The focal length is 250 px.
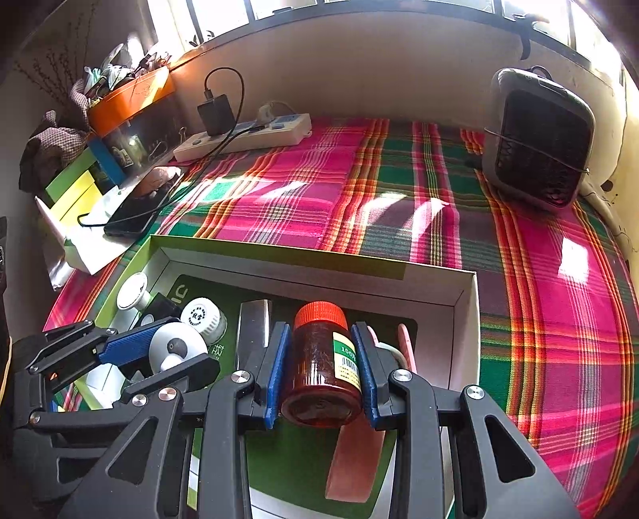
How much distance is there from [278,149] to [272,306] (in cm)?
24.6

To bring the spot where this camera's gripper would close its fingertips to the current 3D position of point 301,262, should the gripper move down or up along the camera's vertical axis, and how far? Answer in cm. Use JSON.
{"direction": "up", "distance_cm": 4.0}

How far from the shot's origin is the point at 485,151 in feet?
0.60

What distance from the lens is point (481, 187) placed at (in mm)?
204

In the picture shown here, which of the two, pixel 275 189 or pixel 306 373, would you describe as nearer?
pixel 306 373

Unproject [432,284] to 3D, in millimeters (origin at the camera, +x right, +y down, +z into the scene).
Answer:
(61, 9, 121)

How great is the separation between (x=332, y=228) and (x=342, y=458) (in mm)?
159

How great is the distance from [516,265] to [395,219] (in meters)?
0.11

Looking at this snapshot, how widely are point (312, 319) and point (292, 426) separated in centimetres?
6.1

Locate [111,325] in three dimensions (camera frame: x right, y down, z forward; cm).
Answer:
(-16.9, 4.7, 14.4)

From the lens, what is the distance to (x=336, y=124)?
13.59 inches

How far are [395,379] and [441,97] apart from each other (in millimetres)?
401

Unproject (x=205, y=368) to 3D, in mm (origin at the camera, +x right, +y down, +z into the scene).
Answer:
(-56, 50, 106)

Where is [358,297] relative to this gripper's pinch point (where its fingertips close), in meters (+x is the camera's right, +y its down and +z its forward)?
(0.023, -0.019, 0.016)

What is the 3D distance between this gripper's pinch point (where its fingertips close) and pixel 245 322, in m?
0.05

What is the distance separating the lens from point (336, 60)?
29.3cm

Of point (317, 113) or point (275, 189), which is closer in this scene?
point (275, 189)

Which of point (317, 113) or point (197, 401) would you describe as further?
point (317, 113)

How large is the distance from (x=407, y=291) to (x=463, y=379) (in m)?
0.06

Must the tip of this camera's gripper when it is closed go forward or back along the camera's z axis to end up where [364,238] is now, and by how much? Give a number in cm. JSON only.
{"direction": "forward", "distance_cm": 5.4}

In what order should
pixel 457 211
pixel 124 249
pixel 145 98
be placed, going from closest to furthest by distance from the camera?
pixel 457 211, pixel 124 249, pixel 145 98

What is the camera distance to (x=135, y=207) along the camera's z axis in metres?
0.26

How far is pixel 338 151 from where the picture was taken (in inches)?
11.03

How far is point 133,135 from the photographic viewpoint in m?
0.36

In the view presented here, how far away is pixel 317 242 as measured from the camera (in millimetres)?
187

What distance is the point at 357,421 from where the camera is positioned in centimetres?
8.7

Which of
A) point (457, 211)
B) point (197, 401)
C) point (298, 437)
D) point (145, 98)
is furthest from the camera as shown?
point (145, 98)
